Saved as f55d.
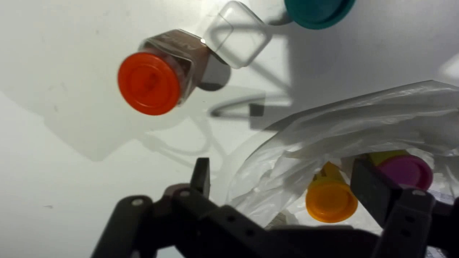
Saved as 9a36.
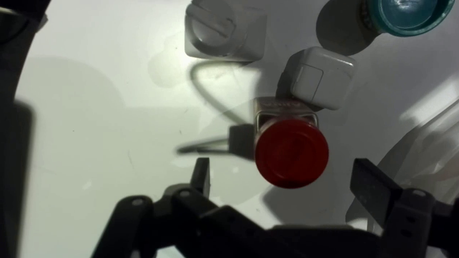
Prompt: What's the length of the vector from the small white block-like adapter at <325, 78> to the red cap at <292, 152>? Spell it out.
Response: Ninety-five millimetres.

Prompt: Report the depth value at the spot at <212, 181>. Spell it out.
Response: Two hundred eighty-three millimetres.

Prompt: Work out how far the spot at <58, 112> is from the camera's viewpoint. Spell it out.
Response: Two hundred seventy-seven millimetres.

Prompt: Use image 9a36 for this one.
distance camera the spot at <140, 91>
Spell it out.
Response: Two hundred sixty-four millimetres.

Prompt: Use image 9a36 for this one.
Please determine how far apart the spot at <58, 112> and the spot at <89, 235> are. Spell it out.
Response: One hundred forty-seven millimetres.

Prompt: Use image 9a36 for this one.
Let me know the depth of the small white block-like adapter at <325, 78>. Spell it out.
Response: Two hundred twenty-one millimetres.

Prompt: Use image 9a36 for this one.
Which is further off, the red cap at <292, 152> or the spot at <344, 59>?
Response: The spot at <344, 59>.

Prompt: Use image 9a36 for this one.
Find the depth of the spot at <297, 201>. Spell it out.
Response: Two hundred eighty-one millimetres.

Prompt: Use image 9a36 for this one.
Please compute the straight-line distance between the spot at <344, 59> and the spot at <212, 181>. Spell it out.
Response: One hundred seventy-two millimetres.

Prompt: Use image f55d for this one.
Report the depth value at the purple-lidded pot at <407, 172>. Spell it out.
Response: Two hundred forty-five millimetres.

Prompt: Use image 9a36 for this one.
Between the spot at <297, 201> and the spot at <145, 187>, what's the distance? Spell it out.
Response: One hundred sixty-four millimetres.

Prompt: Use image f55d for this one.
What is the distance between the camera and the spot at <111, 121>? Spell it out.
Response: Three hundred twenty-three millimetres.

